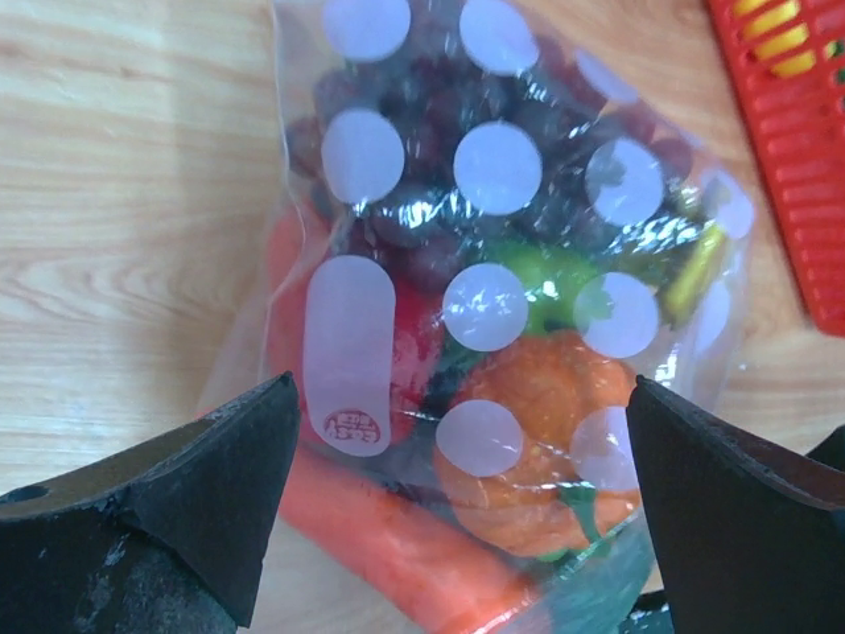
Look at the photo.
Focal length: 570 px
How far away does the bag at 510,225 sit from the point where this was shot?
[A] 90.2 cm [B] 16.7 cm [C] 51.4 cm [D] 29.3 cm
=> [B]
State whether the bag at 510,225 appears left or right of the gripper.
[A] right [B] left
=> [A]
